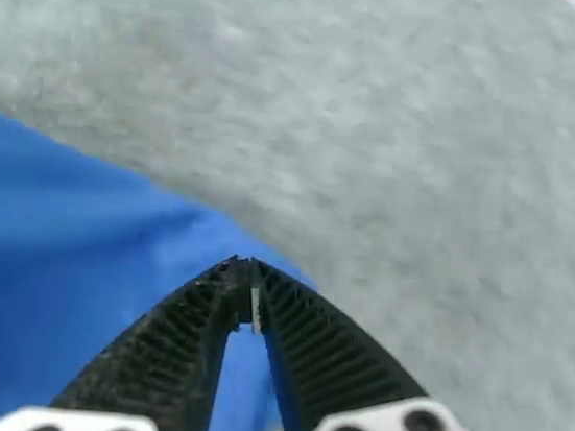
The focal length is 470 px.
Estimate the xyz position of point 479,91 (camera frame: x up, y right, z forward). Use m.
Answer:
(0.063, 0.097, 0.241)

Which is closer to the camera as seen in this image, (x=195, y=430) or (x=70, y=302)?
(x=195, y=430)

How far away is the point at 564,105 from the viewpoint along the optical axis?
0.831 ft

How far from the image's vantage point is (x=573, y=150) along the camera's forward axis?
255mm

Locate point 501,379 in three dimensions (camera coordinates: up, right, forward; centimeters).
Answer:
(-8.3, 10.8, 24.5)

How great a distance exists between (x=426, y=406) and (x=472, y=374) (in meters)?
0.181

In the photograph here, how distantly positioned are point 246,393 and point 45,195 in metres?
0.120

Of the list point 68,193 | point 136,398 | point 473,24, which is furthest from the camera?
point 473,24

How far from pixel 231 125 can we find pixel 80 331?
0.109m

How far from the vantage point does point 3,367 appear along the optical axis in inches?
7.49

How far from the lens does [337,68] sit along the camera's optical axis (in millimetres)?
224

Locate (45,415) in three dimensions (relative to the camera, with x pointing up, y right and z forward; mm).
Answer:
(-32, -39, 76)

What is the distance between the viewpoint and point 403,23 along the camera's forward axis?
0.758 feet

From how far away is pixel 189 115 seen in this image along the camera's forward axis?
0.694ft

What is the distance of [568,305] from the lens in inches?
10.04

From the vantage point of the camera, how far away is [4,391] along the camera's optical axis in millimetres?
190

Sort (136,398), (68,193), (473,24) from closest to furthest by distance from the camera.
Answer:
1. (136,398)
2. (68,193)
3. (473,24)

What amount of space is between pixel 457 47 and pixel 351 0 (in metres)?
0.059

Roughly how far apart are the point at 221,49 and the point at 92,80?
5.8cm

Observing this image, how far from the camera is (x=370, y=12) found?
22.7 centimetres

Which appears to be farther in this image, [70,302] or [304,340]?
[70,302]

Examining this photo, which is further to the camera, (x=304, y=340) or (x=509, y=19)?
(x=509, y=19)

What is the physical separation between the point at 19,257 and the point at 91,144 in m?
0.055
